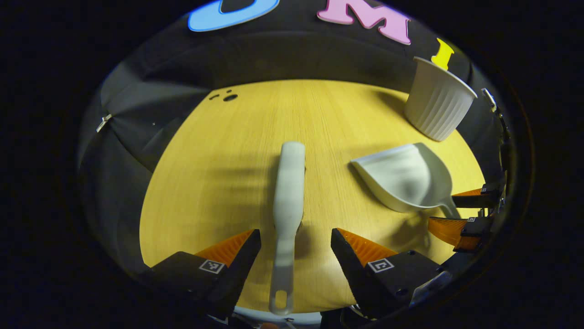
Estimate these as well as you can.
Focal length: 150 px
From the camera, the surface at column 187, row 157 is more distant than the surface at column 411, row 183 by 8.2cm.
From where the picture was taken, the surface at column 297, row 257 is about 17.7cm away.
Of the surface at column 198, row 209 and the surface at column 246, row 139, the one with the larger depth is the surface at column 246, row 139.
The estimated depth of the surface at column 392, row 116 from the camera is 34.3cm.
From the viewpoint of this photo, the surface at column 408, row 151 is 26.1cm away.
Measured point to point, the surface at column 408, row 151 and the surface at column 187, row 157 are 53.9cm apart.
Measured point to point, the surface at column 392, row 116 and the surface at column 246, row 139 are 42.5cm apart.
